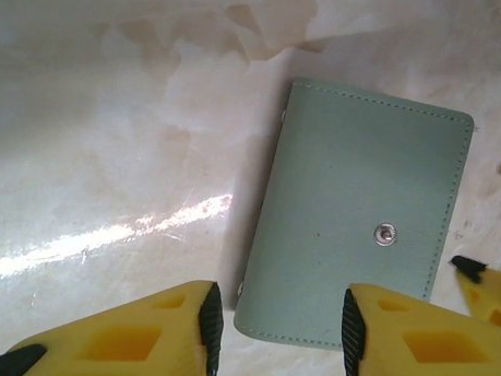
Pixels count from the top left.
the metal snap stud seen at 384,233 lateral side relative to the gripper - Right
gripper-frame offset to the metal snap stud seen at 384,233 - 4.0 centimetres to the right, 3.2 centimetres down, 6.7 centimetres forward
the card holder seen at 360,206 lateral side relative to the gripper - Right
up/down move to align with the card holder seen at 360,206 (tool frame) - 2.1 centimetres down
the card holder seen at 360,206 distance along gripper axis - 6.9 centimetres
